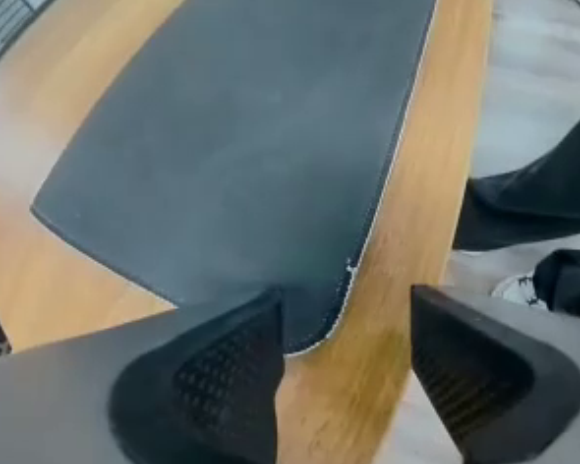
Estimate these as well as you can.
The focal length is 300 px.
Question: How far away does point column 75, row 52 sit from the point where this was shot?
Answer: 35.5 cm

Question: What's the distance from my viewpoint to point column 329, row 10?
Answer: 19.2 cm

Question: Point column 533, row 130 and point column 276, row 268: which is further from the camera?
Answer: point column 533, row 130

Question: Is the separation between point column 463, row 337 and the camera under 20 cm?
Answer: yes

Question: Work out how far point column 514, row 52 is from point column 75, row 52.
Answer: 148.2 cm

Question: Tell me which of point column 225, row 280 and point column 514, row 52 sits nearer to the lens.
Answer: point column 225, row 280

